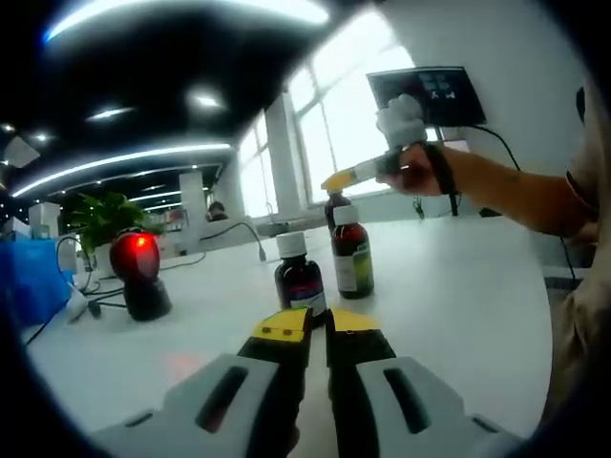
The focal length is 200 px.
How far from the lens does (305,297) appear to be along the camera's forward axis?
0.603 ft

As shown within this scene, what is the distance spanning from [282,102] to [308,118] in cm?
59.0

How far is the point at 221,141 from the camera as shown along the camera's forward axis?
12.025ft

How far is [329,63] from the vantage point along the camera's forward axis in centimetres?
161.0

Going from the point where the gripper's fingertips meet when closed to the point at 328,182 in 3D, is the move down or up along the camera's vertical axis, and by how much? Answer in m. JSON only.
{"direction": "up", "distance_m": 0.114}

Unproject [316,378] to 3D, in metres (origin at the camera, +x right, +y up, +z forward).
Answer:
(0.003, -0.116, 0.118)

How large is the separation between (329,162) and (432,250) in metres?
1.752

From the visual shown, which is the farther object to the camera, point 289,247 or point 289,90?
point 289,90

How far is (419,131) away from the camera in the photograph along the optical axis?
22.9 cm

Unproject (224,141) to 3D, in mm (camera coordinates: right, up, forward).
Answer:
(-1845, 1716, 3724)

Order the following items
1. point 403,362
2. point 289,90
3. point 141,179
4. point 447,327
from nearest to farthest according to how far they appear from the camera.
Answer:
1. point 403,362
2. point 447,327
3. point 289,90
4. point 141,179

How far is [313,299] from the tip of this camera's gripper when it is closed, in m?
0.068

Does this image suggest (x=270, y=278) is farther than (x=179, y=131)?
No

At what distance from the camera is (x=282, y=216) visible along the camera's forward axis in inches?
111.30

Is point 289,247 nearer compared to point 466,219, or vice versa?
point 289,247

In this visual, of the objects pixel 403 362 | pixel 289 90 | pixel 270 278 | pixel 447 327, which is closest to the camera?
pixel 403 362

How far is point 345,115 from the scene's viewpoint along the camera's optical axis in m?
1.669

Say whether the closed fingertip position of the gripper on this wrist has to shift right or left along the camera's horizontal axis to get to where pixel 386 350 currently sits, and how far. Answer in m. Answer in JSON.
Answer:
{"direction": "right", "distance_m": 0.034}

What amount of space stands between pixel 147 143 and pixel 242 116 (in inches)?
71.90

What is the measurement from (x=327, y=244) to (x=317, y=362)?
19.96 inches

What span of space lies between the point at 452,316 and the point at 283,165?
2.609 meters

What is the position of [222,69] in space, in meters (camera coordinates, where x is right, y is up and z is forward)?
(-1.143, 1.966, 1.828)

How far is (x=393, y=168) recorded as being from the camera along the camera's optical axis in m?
0.258

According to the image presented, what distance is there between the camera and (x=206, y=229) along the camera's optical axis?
3.723 feet

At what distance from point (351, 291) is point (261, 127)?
3375 mm

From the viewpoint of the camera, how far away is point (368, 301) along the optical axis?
0.220 metres

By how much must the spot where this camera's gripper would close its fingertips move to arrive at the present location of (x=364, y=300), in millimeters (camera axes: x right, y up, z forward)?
(65, -42, 102)
